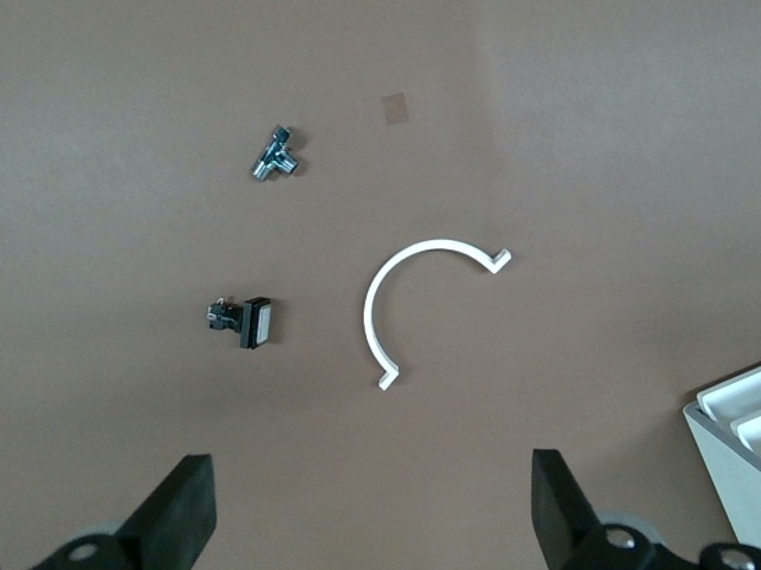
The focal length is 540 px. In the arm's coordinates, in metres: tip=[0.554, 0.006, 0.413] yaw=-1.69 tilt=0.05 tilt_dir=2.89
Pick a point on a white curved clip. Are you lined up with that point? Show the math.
White curved clip: at (493, 264)
Spot straight below the gripper: (403, 264)
Offset right in the image ≈ 0.096 m
Offset up in the image ≈ 0.000 m
Image right, in the arm's axes = (cos(yaw), sin(yaw)) = (cos(-1.69), sin(-1.69)) = (-0.119, -0.993)
Image up, in the arm's axes = (-sin(yaw), cos(yaw)) = (0.993, -0.119)
Move = offset right × image right + offset up × image up = 0.096 × (-0.119, -0.993) + 0.000 × (0.993, -0.119) = (-0.011, -0.095) m
New position = tip + move = (0.554, 0.006) + (-0.011, -0.095) = (0.543, -0.089) m
Distance to move = √((-0.011)² + (-0.095)²) = 0.096 m
Lined up (within 0.02 m)? 0.096 ≥ 0.02, so no
